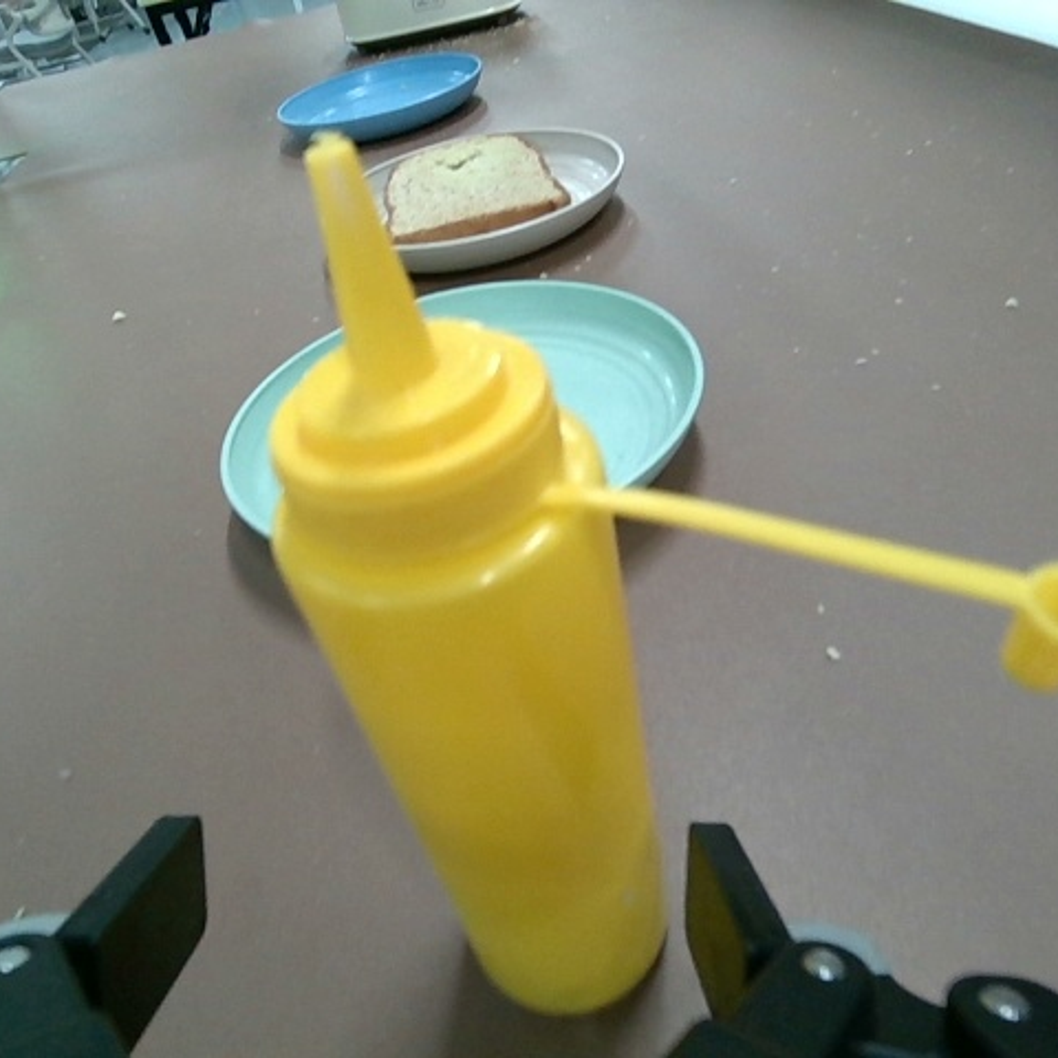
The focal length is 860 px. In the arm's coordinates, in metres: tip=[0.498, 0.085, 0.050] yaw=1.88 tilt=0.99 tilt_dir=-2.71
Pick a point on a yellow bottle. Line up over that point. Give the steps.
Yellow bottle: at (472, 708)
Going straight down, the gripper lands at: (454, 843)
Gap right in the image ≈ 0.017 m
Gap up in the image ≈ -0.014 m, after correcting for the viewing angle (in raw pixels, the point is above the landing spot)
Image right, in the arm's axes = (cos(yaw), sin(yaw)) = (cos(1.88), sin(1.88)) = (-0.304, 0.953)
Image up, in the arm's axes = (-sin(yaw), cos(yaw)) = (-0.953, -0.304)
Move = gap right * image right + gap up * image up = 0.017 * (-0.304, 0.953) + (-0.014) * (-0.953, -0.304) = (0.008, 0.020) m
Target = tip + move = (0.498, 0.085) + (0.008, 0.020) = (0.506, 0.105) m
Distance to move = sqrt(0.008^2 + 0.020^2) = 0.022 m
Lined up already (within 0.02 m)? 0.022 >= 0.02, so no
